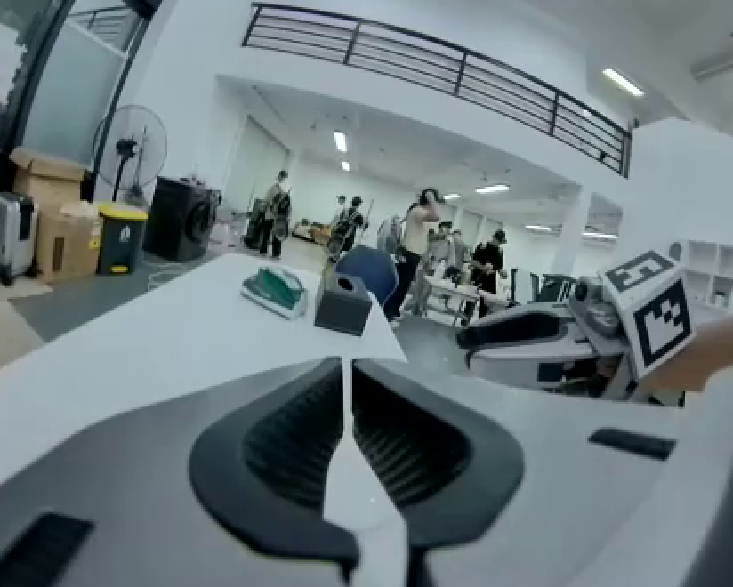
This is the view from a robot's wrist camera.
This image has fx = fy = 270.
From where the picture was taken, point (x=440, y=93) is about 275 cm away.
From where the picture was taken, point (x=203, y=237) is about 281 cm away.
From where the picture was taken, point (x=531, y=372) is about 21 cm away.
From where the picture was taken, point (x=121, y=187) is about 185 cm away.
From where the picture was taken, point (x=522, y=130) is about 289 cm away.
